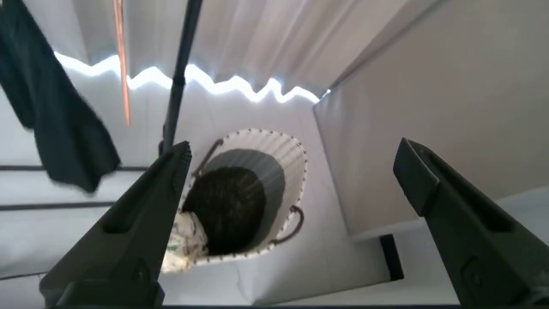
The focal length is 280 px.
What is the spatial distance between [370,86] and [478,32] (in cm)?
46.7

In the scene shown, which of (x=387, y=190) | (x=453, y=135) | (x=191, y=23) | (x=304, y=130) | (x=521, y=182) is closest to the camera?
(x=191, y=23)

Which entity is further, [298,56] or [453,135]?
[298,56]

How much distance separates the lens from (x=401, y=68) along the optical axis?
1.187 m

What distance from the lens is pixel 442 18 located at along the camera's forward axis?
104.0 centimetres

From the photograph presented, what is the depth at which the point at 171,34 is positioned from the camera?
3.583ft

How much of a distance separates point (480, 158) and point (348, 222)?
664 millimetres

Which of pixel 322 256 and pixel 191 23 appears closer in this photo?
pixel 191 23

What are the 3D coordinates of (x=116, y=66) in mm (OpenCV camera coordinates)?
(-685, -384, 1213)

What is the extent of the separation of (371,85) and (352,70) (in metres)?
0.148

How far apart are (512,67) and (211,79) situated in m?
1.175

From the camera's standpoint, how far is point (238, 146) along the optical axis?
93.7cm

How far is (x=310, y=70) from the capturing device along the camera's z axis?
1387 millimetres

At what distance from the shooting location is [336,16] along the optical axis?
1062 millimetres

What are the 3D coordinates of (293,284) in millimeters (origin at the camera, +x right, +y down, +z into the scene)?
(94, 571, 1212)

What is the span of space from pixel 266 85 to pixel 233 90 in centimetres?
17.2

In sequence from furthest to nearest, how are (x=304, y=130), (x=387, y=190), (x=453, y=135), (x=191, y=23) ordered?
(x=304, y=130), (x=387, y=190), (x=453, y=135), (x=191, y=23)

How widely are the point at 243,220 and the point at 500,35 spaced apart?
1124 millimetres

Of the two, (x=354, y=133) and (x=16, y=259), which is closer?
(x=16, y=259)

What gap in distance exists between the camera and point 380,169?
126.7cm

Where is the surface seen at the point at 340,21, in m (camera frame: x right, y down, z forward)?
(0.270, -0.519, 1.089)

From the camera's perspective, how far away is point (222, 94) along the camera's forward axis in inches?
55.05

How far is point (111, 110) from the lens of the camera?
116.4 cm
